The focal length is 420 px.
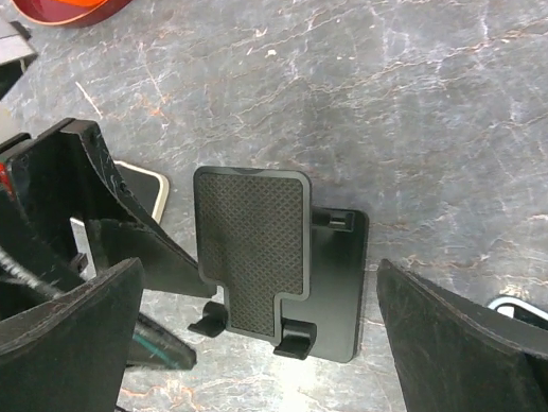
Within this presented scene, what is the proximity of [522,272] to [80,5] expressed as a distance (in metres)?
0.478

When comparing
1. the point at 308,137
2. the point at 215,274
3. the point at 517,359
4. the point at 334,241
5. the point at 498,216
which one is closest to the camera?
the point at 517,359

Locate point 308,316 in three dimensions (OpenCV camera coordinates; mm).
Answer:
(28, 88, 328)

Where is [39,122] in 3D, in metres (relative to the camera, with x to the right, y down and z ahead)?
(-0.289, -0.103, 0.503)

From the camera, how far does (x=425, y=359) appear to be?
0.107 meters

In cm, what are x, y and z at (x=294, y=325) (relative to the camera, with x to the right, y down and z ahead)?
(1.1, 6.5, 22.5)

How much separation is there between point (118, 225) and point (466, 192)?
0.758 ft

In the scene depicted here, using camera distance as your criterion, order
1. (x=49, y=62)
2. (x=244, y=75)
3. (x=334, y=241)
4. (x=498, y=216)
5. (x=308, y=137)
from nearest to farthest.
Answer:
(x=498, y=216)
(x=334, y=241)
(x=308, y=137)
(x=244, y=75)
(x=49, y=62)

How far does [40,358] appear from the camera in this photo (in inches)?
3.16

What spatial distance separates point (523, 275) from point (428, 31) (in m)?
0.188

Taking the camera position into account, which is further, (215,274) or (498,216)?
(498,216)

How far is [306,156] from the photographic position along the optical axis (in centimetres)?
34.6

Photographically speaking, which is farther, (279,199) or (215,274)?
(215,274)

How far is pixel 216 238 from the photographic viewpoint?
0.226 m

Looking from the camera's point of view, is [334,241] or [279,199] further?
[334,241]

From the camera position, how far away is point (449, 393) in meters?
0.093

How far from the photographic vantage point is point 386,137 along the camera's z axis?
0.319 meters

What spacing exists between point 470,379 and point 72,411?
0.088m

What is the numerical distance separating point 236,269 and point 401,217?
0.470ft

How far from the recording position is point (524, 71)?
28.5 cm

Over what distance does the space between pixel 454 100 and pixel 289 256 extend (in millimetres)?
184

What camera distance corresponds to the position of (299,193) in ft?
0.651

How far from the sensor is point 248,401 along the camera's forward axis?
0.342 metres
